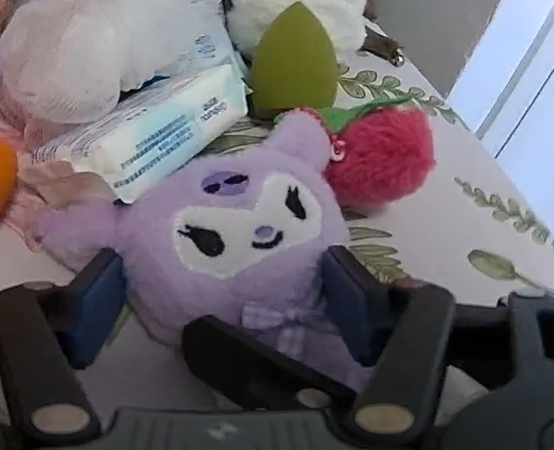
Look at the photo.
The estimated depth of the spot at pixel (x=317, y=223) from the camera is 6.3 inches.
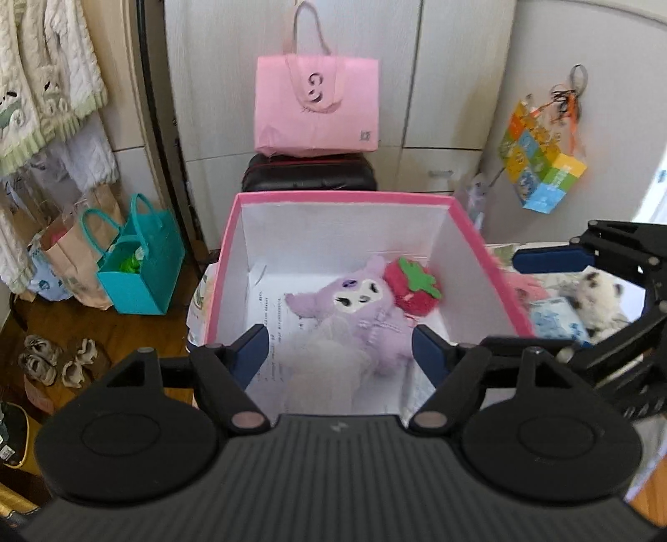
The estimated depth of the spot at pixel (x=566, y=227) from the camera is 26.4 inches.
